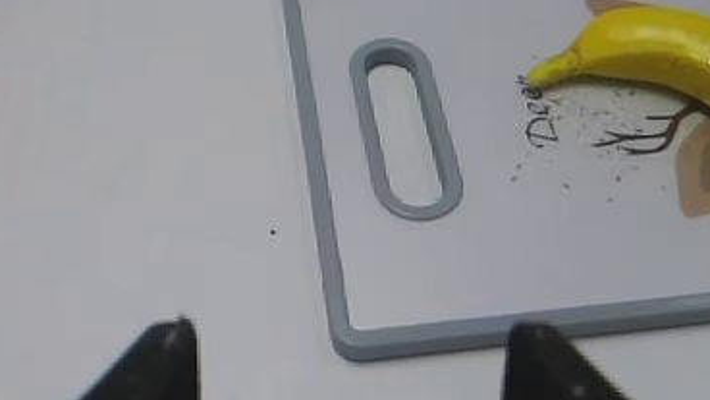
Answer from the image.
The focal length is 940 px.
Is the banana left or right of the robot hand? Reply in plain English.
Easy: right.
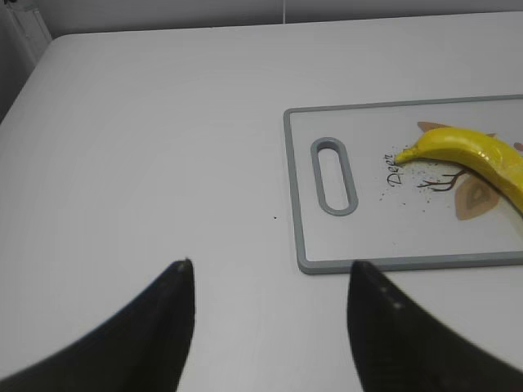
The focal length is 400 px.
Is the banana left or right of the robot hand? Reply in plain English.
Easy: right.
